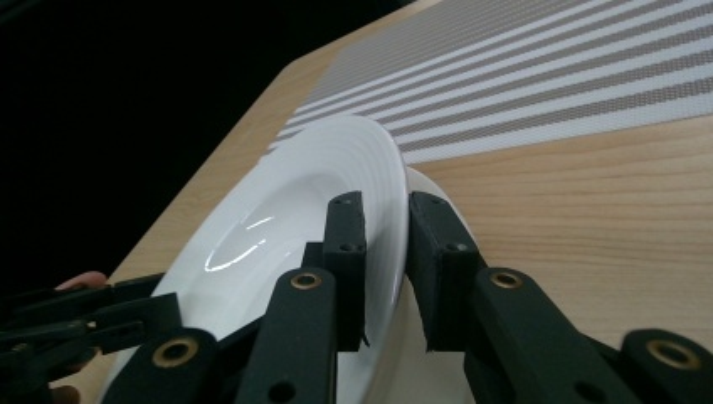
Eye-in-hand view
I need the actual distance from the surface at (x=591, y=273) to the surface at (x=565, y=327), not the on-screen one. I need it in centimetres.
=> approximately 10.6 cm
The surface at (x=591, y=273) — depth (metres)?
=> approximately 0.146 m
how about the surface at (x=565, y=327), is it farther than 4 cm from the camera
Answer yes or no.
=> yes
